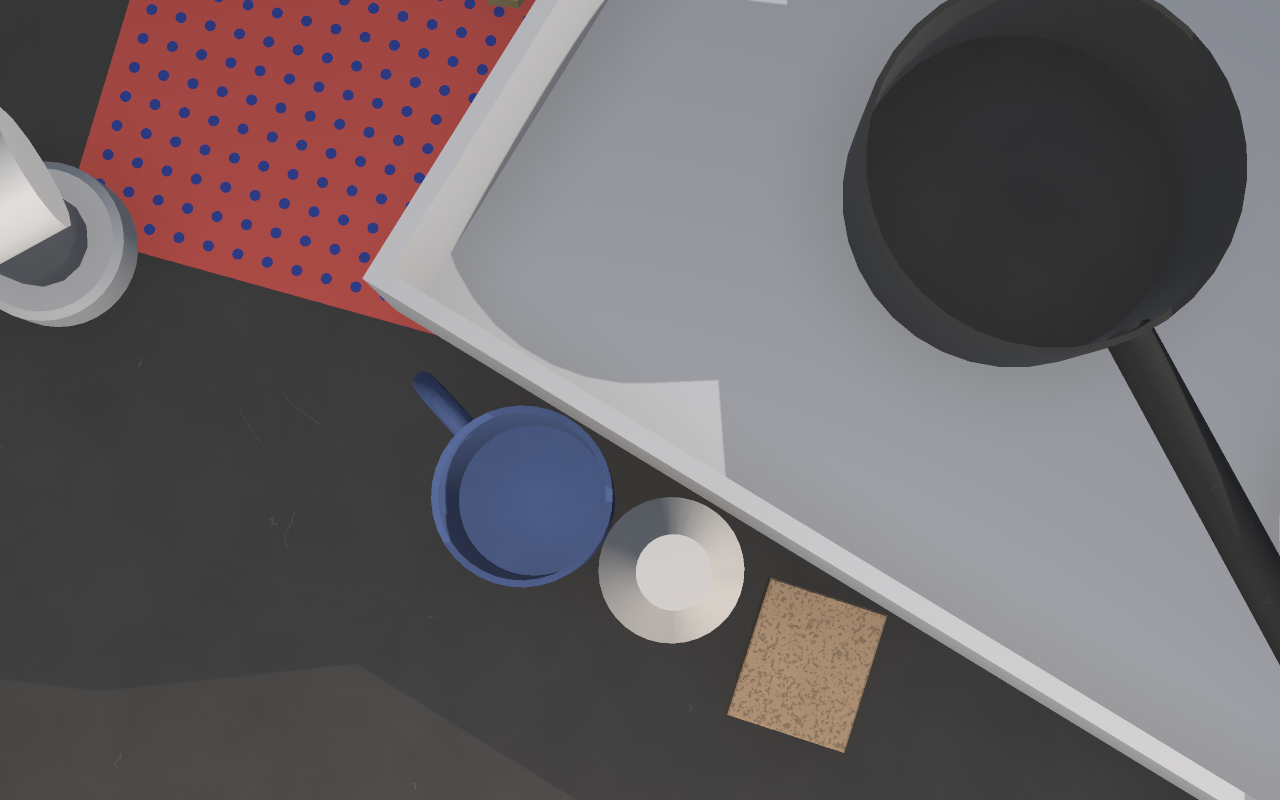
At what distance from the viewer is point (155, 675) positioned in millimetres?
949

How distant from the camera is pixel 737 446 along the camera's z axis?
3.126 ft

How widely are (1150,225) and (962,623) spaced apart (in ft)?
0.802

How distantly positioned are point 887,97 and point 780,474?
190 mm

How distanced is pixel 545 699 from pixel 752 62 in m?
0.324

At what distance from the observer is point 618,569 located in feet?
2.675

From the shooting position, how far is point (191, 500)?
3.134ft

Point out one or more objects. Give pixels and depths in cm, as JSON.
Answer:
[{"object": "pot", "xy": [1062, 212], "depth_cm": 95.7}, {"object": "box", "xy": [805, 664], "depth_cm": 92.8}]

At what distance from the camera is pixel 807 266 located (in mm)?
959

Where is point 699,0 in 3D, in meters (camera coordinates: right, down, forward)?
(0.029, -0.195, 0.968)

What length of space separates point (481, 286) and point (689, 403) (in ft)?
0.378

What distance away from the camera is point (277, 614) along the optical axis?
0.952 metres

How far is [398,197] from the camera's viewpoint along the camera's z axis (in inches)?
37.94

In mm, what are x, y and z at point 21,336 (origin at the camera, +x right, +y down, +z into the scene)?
(-300, -31, 960)

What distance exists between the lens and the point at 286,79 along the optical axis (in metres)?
0.968
